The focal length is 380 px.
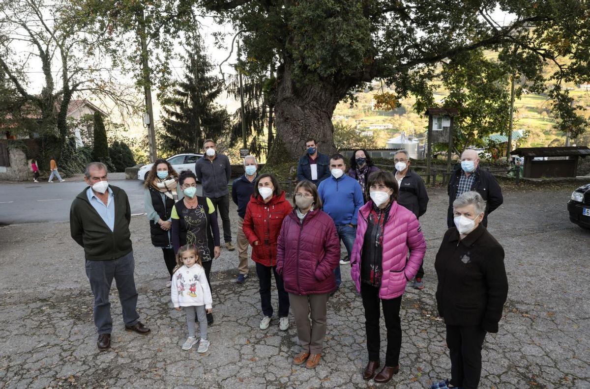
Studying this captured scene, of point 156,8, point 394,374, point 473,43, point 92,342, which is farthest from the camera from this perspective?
point 473,43

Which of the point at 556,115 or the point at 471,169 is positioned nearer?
the point at 471,169

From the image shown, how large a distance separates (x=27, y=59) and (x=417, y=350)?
1017 inches

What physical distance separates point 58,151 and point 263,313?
25.0 metres

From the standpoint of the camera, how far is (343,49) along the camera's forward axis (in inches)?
385

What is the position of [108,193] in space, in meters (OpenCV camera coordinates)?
(-2.00, -0.01, 4.07)

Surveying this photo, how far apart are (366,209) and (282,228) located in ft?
2.73

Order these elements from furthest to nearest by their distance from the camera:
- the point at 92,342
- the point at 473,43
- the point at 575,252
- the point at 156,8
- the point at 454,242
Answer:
the point at 473,43, the point at 156,8, the point at 575,252, the point at 92,342, the point at 454,242

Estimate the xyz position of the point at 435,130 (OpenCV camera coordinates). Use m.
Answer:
(5.09, -2.32, 13.72)

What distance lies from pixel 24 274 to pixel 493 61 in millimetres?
18538

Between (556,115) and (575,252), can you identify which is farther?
(556,115)

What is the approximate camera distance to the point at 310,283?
345cm

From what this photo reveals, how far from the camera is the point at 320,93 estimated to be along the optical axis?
12.9 meters

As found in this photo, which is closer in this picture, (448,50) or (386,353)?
(386,353)

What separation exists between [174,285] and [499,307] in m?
2.91

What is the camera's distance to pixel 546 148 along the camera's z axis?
13.5m

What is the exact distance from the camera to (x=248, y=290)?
5.35m

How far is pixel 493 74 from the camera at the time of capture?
52.7 ft

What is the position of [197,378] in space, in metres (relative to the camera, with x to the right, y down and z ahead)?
(-0.89, 1.68, 3.48)

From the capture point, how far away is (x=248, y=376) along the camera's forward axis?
349 cm

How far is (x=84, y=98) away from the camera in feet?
76.6

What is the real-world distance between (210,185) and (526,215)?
762cm

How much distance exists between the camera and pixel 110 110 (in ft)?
70.3
